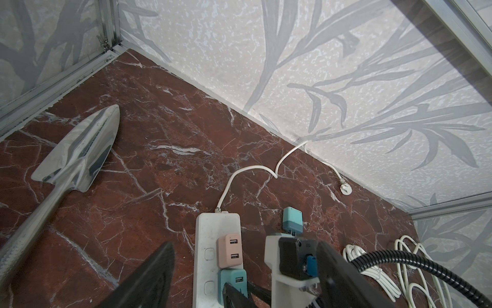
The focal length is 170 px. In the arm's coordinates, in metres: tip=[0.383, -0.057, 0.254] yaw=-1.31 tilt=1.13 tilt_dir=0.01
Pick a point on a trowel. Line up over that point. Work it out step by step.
Trowel: pixel (79, 149)
Where the gripper would land: (172, 269)
Gap right in the image ~ -0.178 m
Gap up in the image ~ 0.148 m
Image right, in the arm's axes = (cos(yaw), sin(yaw)) = (cos(-1.31), sin(-1.31)) = (0.258, -0.966)
Image up, in the arm's axes = (-sin(yaw), cos(yaw)) = (0.966, 0.258)
Move = gap right * image right + gap up * image up = -0.178 * (0.258, -0.966) + 0.148 * (0.966, 0.258) = (0.097, 0.210) m
New position = tip + move = (0.383, -0.057) + (0.097, 0.210) = (0.480, 0.153) m
Distance to move = sqrt(0.097**2 + 0.210**2) = 0.231 m
Lined up before moving (within 0.02 m)? 0.231 >= 0.02, so no
